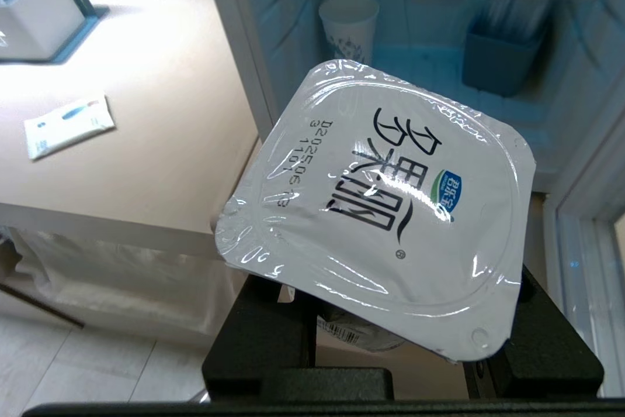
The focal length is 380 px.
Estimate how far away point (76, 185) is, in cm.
52.3
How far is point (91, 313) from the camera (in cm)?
103.5
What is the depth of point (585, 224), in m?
0.363
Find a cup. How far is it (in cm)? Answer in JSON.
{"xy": [349, 12], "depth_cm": 47.1}
